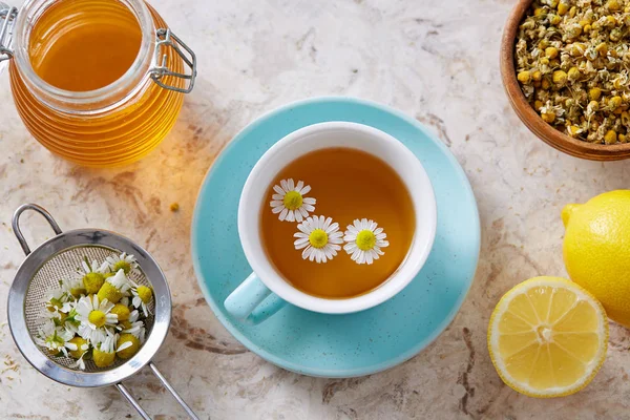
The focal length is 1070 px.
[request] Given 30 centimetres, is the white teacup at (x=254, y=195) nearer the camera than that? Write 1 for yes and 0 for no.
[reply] 0
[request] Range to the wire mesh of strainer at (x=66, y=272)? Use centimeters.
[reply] About 57.7 centimetres
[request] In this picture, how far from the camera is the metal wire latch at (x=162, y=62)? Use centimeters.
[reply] About 51.9 centimetres
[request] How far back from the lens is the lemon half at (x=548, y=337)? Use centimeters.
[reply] About 55.6 centimetres
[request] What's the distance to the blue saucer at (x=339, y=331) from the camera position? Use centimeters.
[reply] About 54.7 centimetres
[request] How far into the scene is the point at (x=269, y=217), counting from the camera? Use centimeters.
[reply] About 53.7 centimetres
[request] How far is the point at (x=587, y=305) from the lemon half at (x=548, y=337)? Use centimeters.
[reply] About 2.6 centimetres
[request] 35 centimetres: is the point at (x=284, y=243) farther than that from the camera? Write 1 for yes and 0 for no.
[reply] 1
